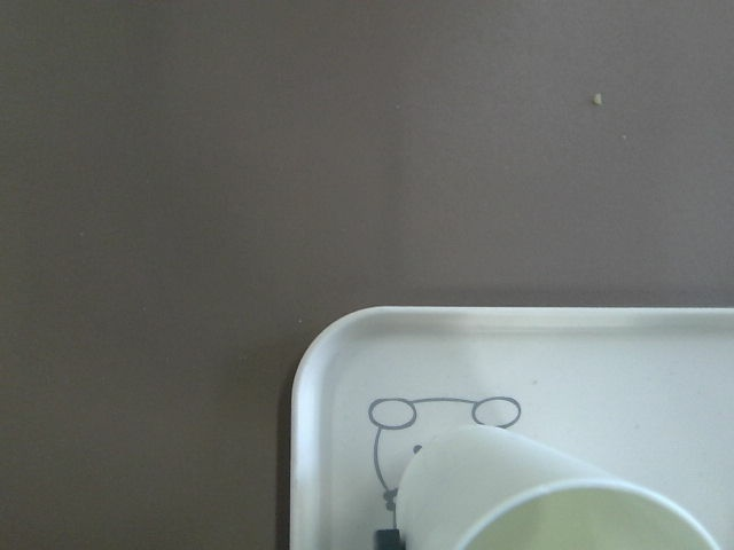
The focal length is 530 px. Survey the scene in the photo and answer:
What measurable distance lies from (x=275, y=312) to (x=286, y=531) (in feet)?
0.277

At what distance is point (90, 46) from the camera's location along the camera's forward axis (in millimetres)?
213

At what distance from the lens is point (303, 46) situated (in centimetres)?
21.8

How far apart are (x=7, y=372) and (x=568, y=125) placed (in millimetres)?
244

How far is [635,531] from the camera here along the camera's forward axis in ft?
0.688

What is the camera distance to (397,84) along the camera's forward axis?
8.65 inches

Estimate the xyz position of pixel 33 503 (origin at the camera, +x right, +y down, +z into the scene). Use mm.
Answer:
(-126, 85, 200)

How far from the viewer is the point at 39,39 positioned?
21.2 centimetres

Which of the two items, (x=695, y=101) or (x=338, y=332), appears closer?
(x=338, y=332)

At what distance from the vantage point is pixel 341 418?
0.208m

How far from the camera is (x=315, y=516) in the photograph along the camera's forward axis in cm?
20.4

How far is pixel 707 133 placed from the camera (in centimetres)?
22.7

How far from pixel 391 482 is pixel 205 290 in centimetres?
10.5

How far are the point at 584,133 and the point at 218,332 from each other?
17.1 centimetres

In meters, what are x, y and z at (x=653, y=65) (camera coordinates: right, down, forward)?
(0.122, -0.091, 0.227)

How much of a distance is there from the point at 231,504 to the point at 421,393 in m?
0.085

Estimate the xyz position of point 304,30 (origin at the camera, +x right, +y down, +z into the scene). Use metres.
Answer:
(-0.026, -0.102, 0.219)

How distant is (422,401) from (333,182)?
94 mm

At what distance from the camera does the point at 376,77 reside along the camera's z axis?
0.219 metres

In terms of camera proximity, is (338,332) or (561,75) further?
(561,75)
